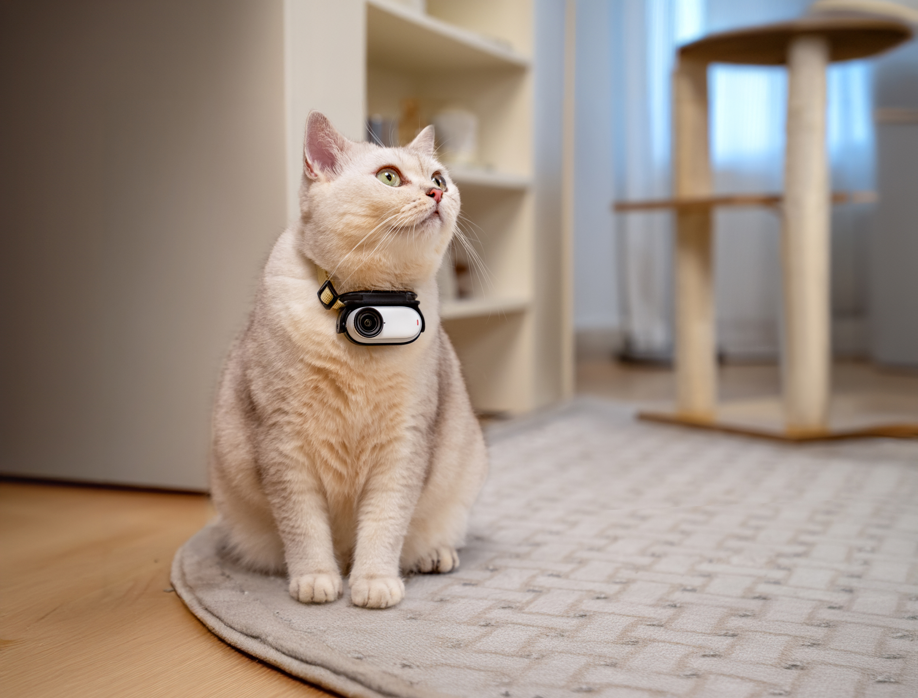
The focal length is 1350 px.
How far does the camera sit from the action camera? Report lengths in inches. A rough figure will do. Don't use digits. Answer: Forty inches
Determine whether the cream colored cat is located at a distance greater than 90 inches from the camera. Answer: Nope
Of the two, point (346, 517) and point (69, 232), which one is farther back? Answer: Point (69, 232)
